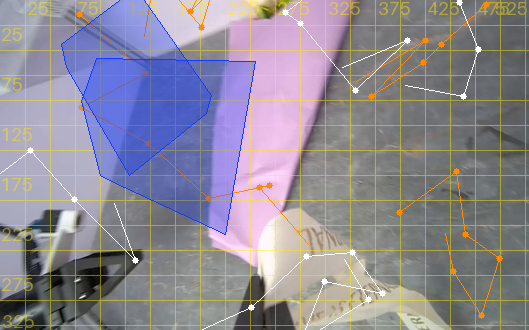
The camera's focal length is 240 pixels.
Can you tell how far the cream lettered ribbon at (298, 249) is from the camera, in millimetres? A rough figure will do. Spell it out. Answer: ninety-three millimetres
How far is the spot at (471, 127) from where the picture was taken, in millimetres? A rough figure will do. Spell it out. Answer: two hundred seventy-four millimetres
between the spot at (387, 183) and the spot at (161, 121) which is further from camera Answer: the spot at (161, 121)
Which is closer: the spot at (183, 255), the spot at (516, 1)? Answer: the spot at (516, 1)
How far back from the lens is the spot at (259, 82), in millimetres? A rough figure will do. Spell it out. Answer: four hundred nineteen millimetres
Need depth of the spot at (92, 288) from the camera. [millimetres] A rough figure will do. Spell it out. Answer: three hundred forty-one millimetres
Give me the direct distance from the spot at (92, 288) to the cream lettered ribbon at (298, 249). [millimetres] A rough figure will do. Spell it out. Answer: three hundred seventy-eight millimetres
